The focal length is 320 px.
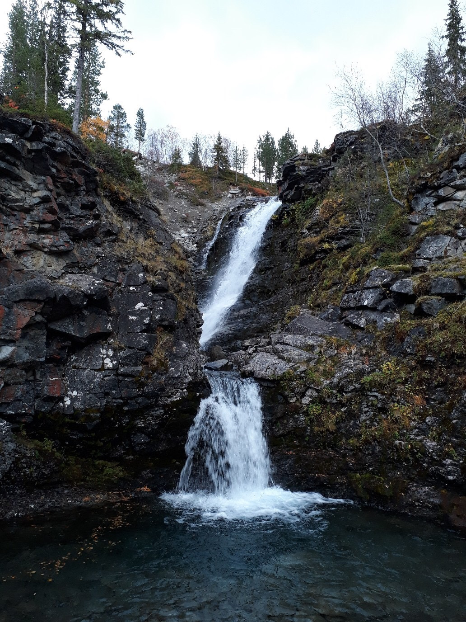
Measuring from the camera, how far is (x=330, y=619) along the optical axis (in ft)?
16.3

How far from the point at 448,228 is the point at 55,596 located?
51.6 feet

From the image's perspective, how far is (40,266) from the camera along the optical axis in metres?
10.2

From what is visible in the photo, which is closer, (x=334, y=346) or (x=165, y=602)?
(x=165, y=602)

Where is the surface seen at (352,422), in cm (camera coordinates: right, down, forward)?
(363, 337, 962)

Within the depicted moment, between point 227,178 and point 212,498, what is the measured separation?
55.2 metres

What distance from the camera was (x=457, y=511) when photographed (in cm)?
751

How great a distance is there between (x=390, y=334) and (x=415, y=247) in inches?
180

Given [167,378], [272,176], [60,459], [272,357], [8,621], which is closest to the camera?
[8,621]

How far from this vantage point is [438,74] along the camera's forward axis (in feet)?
60.0

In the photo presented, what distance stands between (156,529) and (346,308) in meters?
10.5

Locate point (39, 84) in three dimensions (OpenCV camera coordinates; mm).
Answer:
(-12510, -14676, 20609)

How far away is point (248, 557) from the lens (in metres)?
6.61

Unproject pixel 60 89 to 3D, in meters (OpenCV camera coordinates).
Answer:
(-12.63, -16.20, 23.31)

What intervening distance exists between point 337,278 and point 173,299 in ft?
27.6

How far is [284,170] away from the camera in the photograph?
991 inches

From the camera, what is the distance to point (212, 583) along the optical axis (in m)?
5.82

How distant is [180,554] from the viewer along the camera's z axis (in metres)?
6.64

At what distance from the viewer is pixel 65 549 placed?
6.45 meters

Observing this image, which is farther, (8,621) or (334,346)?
(334,346)

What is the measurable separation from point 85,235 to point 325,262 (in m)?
12.0

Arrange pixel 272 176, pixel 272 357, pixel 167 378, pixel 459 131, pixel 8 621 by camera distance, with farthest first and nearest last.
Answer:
pixel 272 176 > pixel 459 131 > pixel 272 357 > pixel 167 378 > pixel 8 621

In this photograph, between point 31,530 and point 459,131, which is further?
point 459,131
